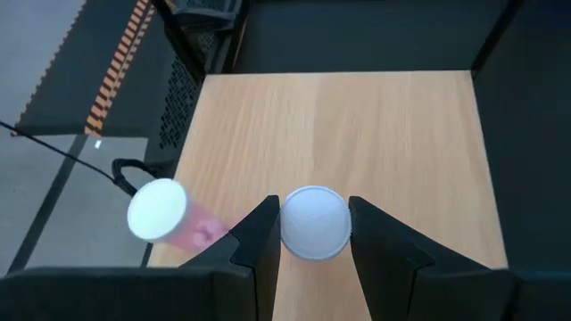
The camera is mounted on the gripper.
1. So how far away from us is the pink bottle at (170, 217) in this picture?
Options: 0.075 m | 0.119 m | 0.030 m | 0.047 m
0.119 m
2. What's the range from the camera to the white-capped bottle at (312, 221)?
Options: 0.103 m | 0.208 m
0.103 m
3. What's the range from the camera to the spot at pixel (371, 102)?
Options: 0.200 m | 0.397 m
0.200 m
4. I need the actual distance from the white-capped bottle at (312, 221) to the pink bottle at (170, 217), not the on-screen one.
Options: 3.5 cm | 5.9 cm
5.9 cm
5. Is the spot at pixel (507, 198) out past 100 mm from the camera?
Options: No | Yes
Yes
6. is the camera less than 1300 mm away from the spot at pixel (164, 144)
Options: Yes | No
Yes
